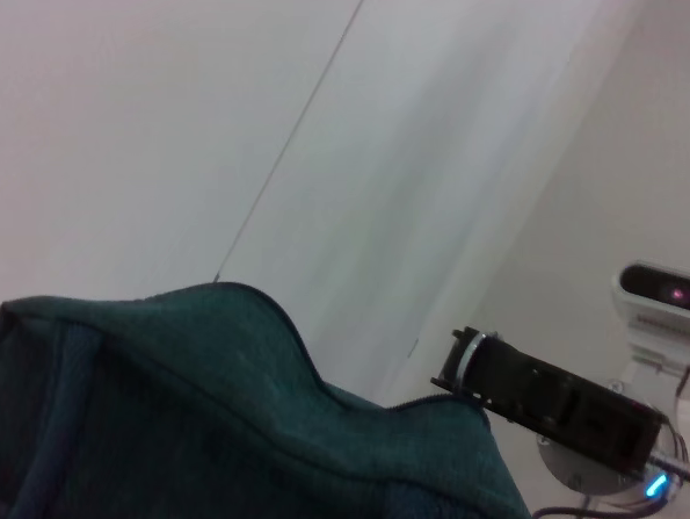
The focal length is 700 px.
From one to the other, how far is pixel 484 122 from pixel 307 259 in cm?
45.3

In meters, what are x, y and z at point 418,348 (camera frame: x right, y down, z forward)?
(0.144, 0.177, 1.393)

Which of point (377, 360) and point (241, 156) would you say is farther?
point (377, 360)

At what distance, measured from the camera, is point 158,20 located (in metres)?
0.483

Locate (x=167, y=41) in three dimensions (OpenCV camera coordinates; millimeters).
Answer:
(-124, -152, 497)

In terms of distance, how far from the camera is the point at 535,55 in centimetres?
117.8

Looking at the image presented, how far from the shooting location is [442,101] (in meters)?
0.943

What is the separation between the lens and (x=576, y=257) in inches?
66.65

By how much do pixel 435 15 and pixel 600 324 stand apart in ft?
3.476

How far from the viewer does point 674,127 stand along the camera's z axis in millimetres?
1676

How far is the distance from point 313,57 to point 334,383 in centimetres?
56.9

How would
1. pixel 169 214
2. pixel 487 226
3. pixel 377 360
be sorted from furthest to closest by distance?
1. pixel 487 226
2. pixel 377 360
3. pixel 169 214

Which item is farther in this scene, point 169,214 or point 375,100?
point 375,100

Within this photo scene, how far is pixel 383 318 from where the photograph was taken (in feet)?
3.735

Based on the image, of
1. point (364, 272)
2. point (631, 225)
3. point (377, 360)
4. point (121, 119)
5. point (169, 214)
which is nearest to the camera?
point (121, 119)

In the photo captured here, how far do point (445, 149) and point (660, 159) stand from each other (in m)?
0.877

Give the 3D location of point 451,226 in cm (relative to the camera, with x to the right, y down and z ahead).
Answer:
(18.5, -5.6, 122.6)

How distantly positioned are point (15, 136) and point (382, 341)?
0.829 m

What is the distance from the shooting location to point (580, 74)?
1491 millimetres

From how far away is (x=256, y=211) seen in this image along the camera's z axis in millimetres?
686

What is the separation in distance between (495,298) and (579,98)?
1.636 ft

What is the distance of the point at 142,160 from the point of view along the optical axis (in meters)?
0.527

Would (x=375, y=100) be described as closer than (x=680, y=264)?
Yes
